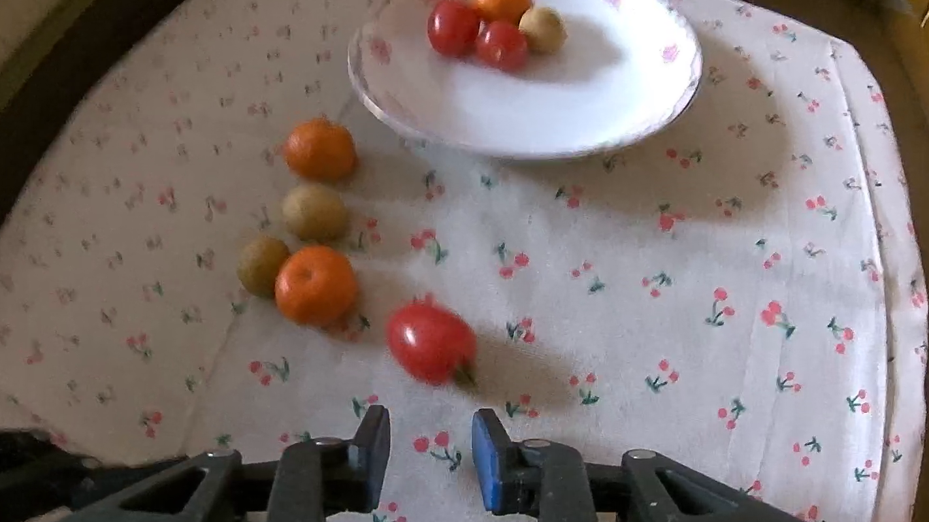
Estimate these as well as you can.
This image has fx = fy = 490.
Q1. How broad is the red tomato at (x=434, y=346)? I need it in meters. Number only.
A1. 0.034

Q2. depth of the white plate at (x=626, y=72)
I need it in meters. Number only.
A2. 0.231

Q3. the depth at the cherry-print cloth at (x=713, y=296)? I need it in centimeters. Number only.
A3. 18.6

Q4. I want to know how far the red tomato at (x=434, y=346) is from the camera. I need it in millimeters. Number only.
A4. 174

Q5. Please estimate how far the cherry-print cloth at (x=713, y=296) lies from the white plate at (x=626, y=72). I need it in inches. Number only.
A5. 5.3

